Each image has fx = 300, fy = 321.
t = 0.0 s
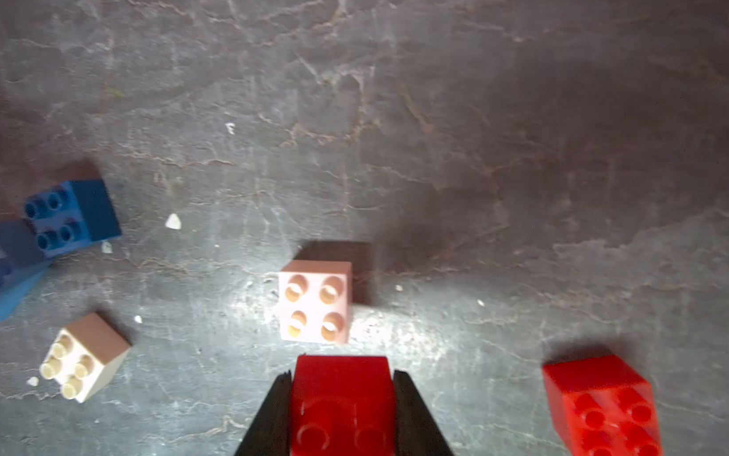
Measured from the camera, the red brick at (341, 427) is 3.4 in away.
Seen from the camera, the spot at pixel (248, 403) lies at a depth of 6.7 in.
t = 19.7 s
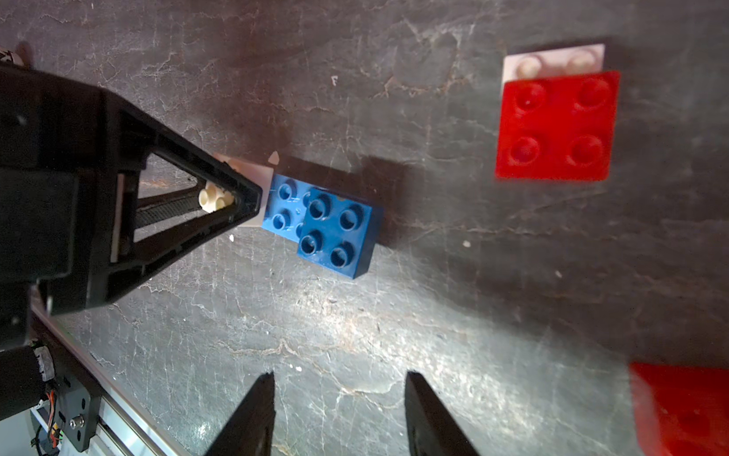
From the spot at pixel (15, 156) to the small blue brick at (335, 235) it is 4.0 in.
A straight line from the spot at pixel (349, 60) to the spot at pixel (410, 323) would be 5.6 in long.
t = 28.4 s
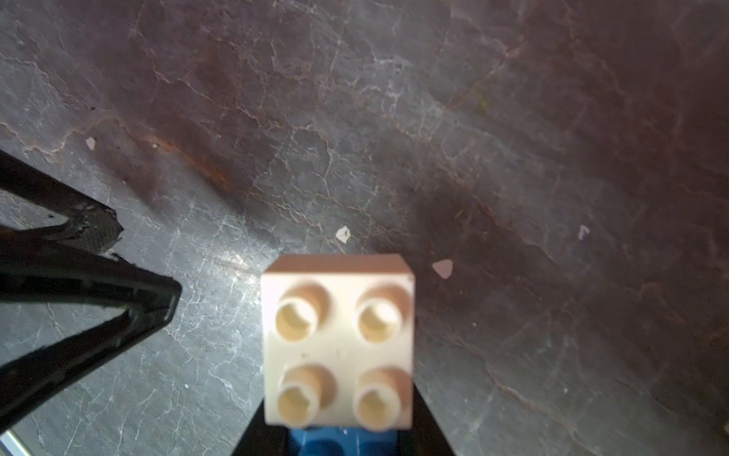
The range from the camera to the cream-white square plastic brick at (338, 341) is 2.4 in.
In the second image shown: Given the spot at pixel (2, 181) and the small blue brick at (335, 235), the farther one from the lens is the small blue brick at (335, 235).
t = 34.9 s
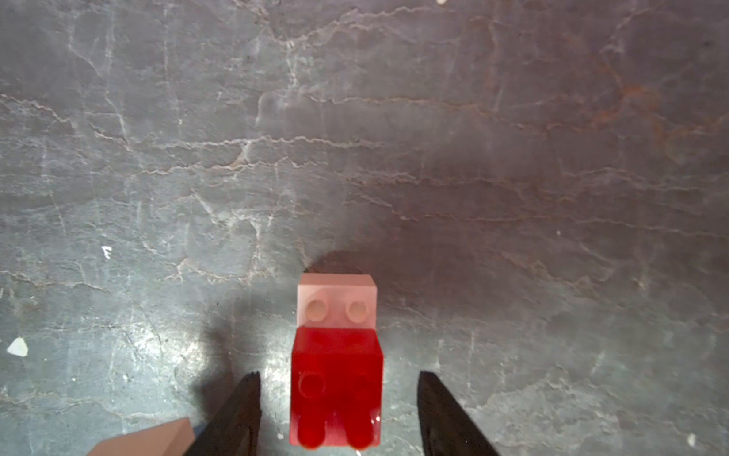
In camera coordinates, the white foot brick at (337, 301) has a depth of 4.6 in.
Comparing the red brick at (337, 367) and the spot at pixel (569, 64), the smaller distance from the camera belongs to the red brick at (337, 367).
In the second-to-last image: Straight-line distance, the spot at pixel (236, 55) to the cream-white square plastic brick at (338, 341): 5.5 in.
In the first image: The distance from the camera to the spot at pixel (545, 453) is 6.3 in.
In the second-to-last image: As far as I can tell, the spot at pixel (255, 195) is 5.6 in from the camera.
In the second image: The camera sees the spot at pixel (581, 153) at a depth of 4.0 in.
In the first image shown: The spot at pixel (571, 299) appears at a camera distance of 5.8 in.
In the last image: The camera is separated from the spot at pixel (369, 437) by 4.0 in.
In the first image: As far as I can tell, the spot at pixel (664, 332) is 5.7 in from the camera.
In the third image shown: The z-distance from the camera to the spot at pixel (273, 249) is 5.7 in.
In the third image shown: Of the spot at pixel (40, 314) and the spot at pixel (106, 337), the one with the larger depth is the spot at pixel (40, 314).
